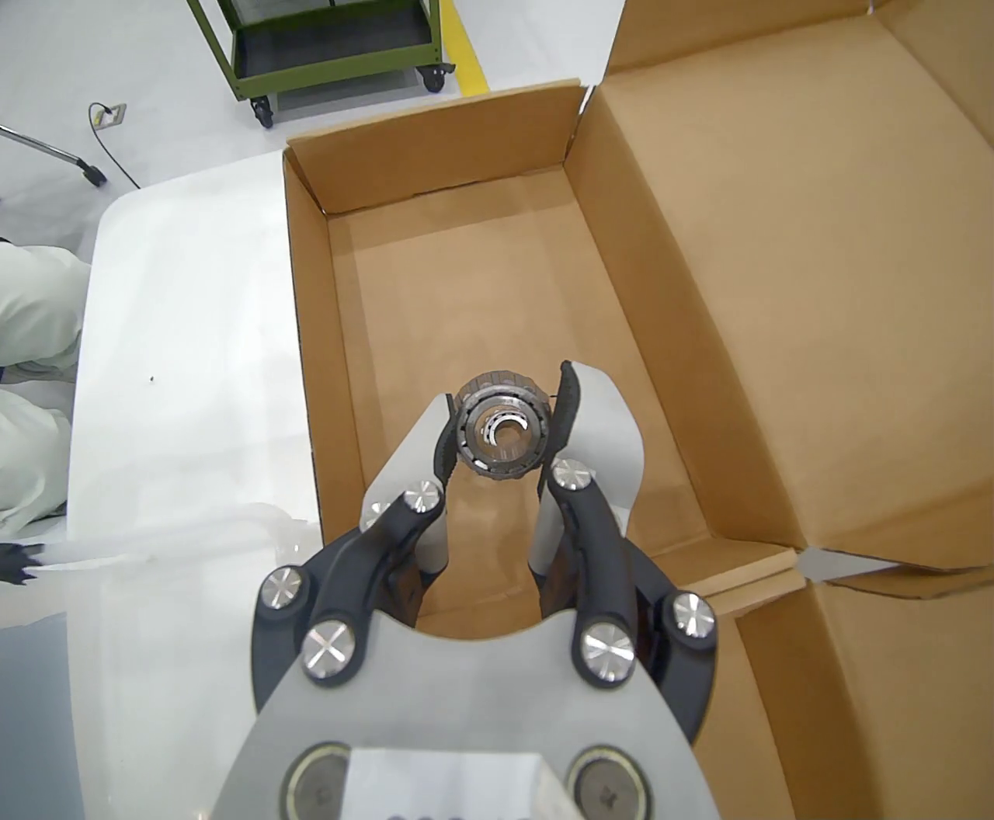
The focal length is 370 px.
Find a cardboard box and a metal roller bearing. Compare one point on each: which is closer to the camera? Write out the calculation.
Cardboard box: pixel (757, 229), depth ≈ 19.0 cm
Metal roller bearing: pixel (502, 411), depth ≈ 12.9 cm
Compare the depths: 12.9 < 19.0
Answer: metal roller bearing
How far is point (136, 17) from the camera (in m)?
1.385
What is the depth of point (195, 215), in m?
0.307
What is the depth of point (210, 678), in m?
0.205
